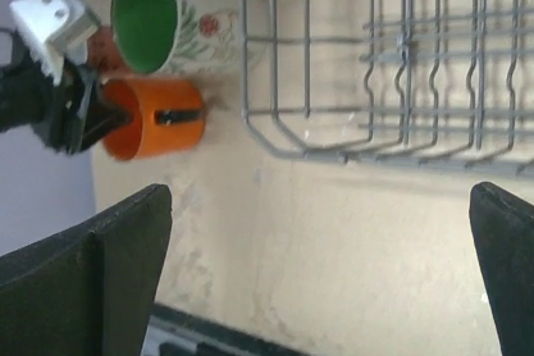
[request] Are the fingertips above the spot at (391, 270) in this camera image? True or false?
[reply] True.
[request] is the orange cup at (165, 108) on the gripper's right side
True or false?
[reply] false
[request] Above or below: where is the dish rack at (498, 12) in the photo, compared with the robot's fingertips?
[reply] In the photo, the dish rack at (498, 12) is above the robot's fingertips.
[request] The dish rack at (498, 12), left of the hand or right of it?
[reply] Pretty sure it's right.
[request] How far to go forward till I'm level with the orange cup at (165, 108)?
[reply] 0.27 meters forward.
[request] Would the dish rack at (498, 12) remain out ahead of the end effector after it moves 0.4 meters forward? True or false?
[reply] false
